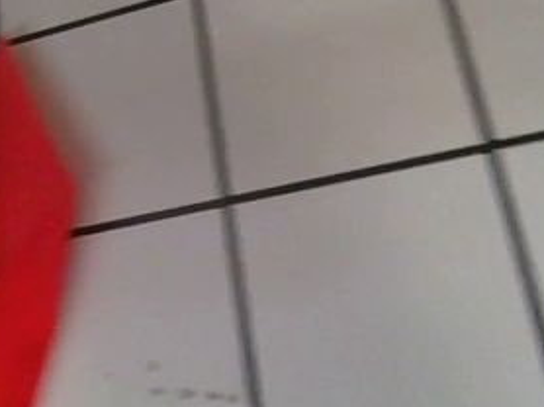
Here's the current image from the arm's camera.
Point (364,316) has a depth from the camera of 28.4 cm.
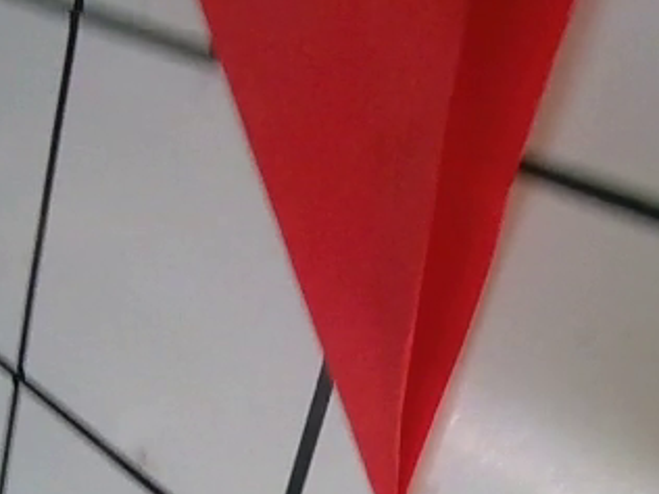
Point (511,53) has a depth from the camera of 13.3 cm.
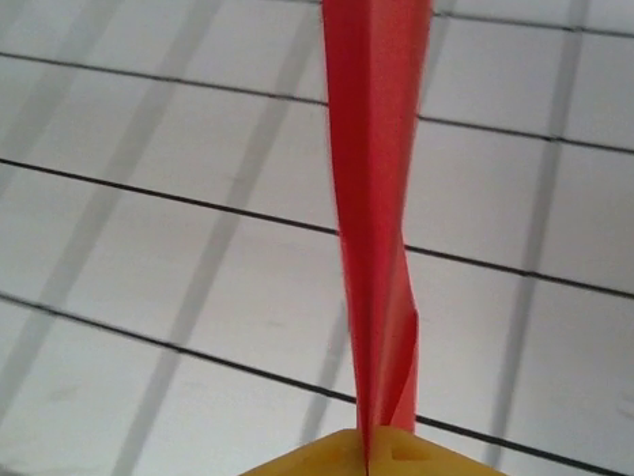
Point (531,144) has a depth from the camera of 35.4 cm.
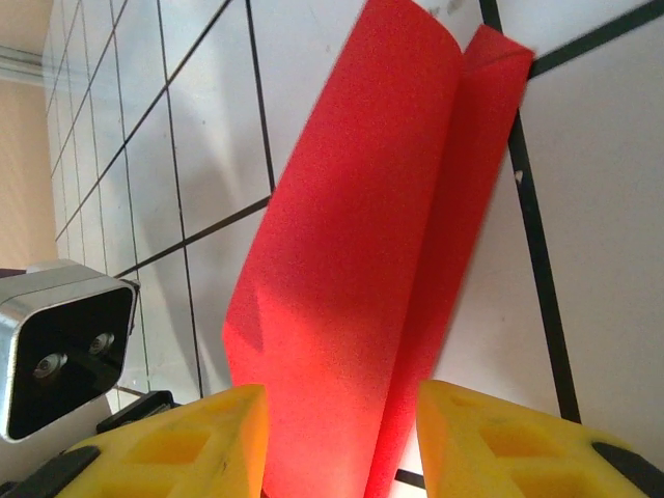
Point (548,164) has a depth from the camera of 8.9 cm.
